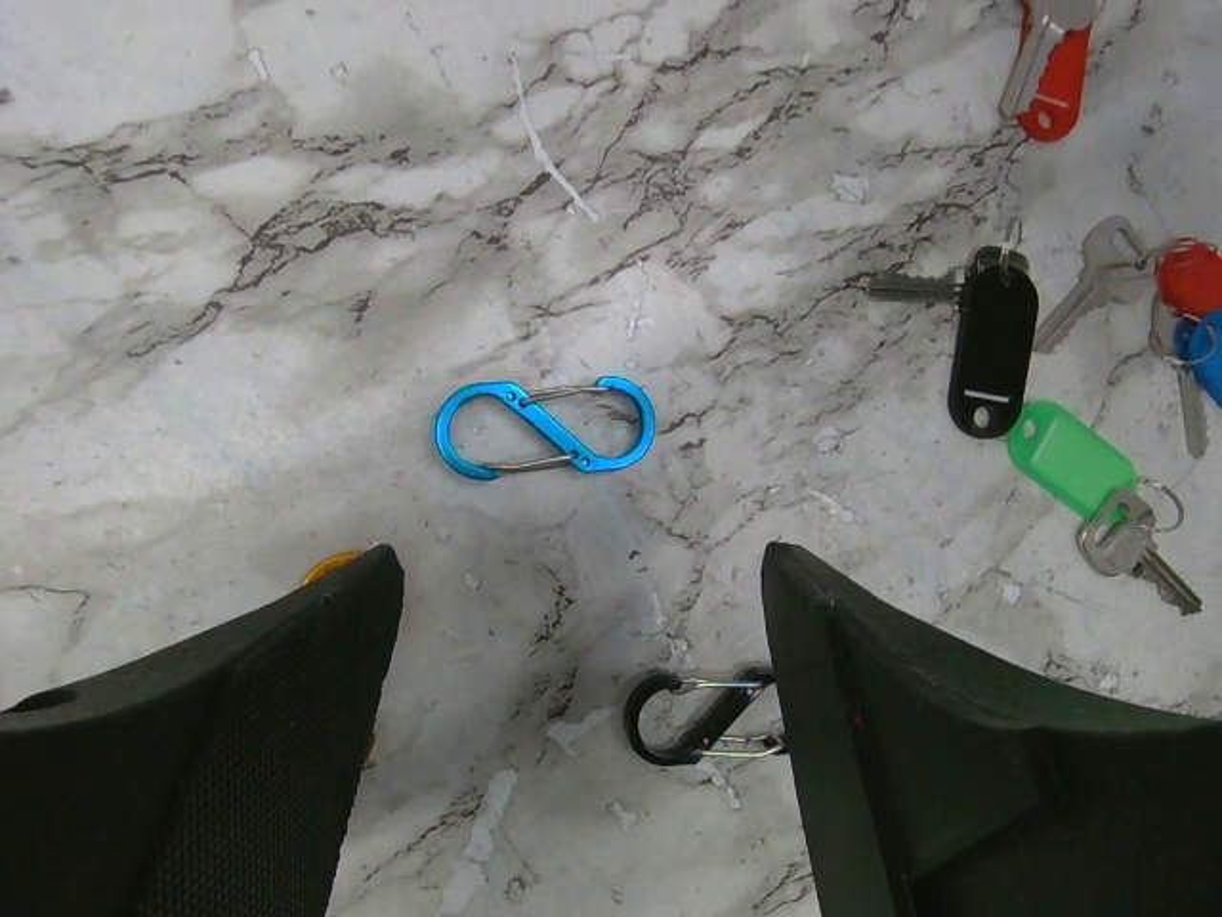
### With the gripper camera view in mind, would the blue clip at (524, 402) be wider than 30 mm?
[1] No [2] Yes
[1]

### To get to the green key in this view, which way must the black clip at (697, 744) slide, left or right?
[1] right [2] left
[1]

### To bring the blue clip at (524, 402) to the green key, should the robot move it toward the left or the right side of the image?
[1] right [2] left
[1]

